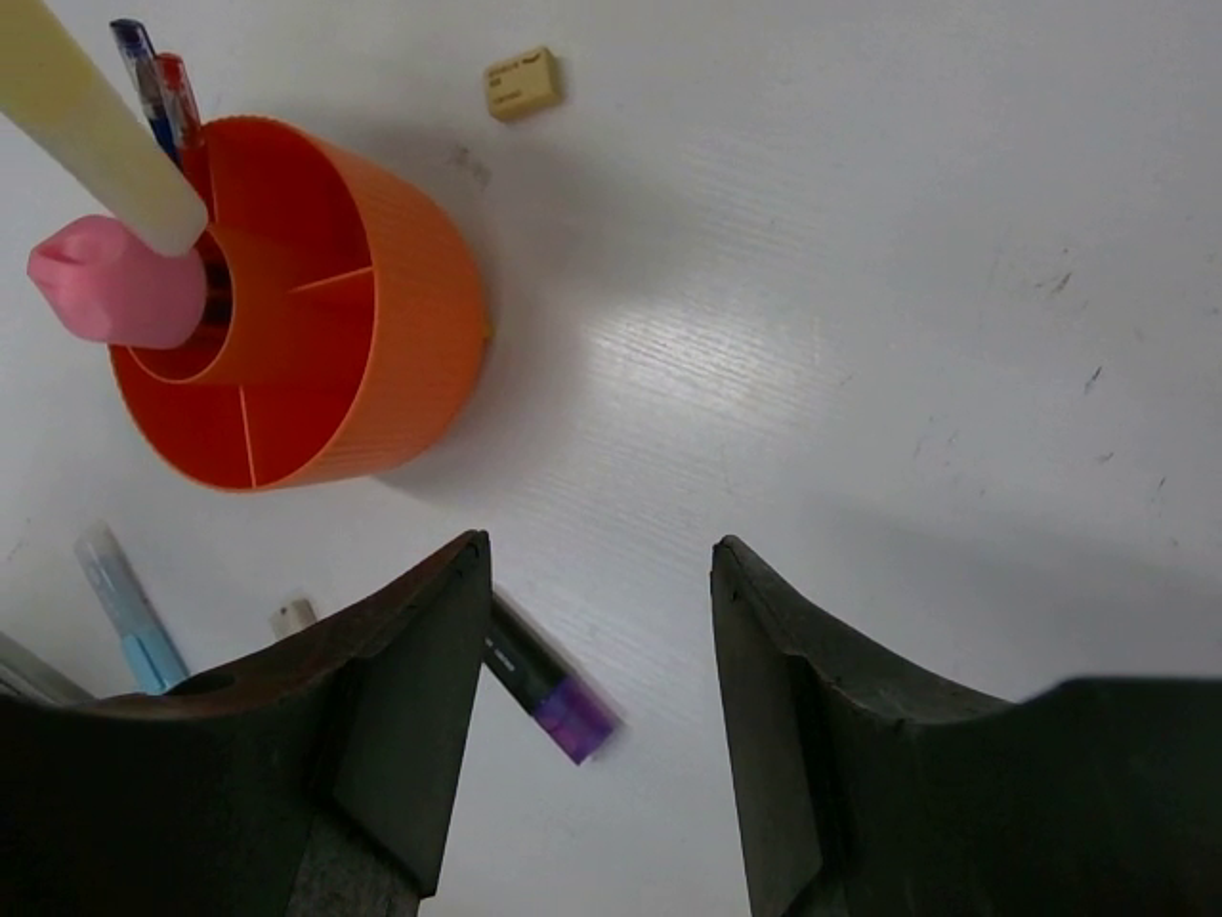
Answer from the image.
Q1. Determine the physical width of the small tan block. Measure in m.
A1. 0.035 m

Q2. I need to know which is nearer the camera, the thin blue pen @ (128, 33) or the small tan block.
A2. the thin blue pen

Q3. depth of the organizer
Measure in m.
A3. 0.316 m

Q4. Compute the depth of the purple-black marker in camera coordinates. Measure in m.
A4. 0.345 m

